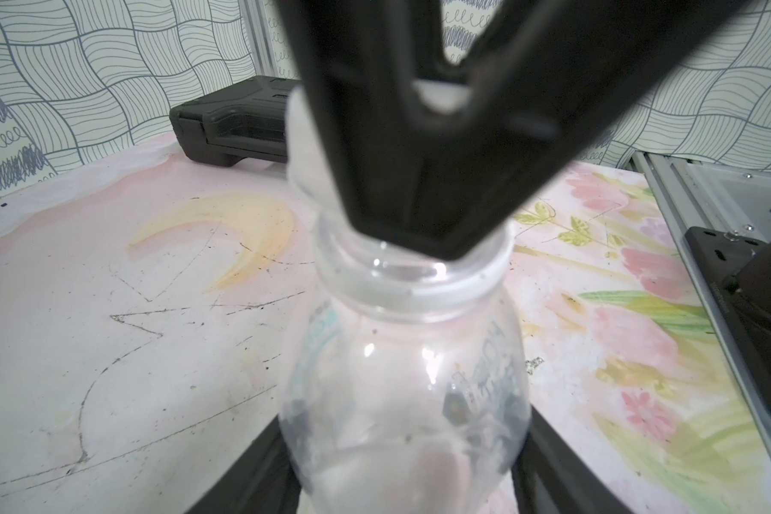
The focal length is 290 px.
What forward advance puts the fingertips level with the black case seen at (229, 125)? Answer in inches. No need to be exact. 13
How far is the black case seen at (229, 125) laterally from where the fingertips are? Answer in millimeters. 223 to the left
